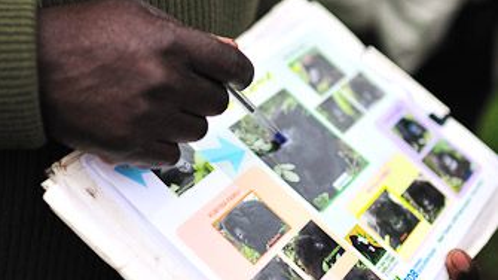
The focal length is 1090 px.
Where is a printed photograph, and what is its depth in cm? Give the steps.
Position in the image: (302, 151)
Opposite edges: (249, 115), (347, 185)
Size in the image = √((347 − 249)² + (185 − 115)²) = 120 px
Physical size ≈ 6.6 cm
Distance from the camera = focal length × physical size ÷ size in the image = 1090 × 6.6 ÷ 120 = 60.0 cm
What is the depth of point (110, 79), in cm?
49.8
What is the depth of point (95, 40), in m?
0.498
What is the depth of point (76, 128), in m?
0.504
